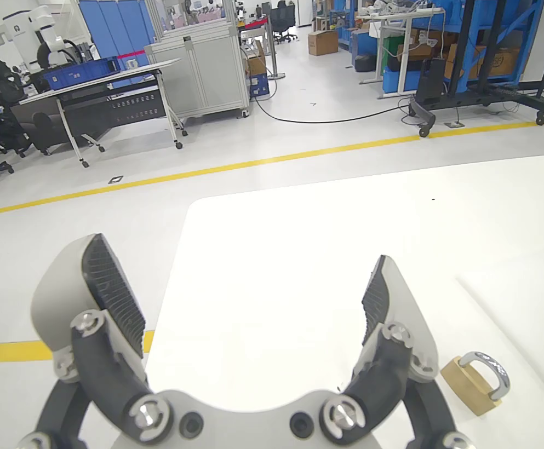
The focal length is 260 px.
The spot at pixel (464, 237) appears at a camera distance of 0.36 m.
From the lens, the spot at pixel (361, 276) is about 0.33 m away.
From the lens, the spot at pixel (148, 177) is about 2.32 m away.
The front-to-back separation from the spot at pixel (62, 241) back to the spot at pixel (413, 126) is 0.73 m.
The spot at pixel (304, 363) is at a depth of 0.26 m.
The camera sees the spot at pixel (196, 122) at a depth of 3.33 m.
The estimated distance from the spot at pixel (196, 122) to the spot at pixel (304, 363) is 3.52 m.
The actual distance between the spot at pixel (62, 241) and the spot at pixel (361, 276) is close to 2.13 m.
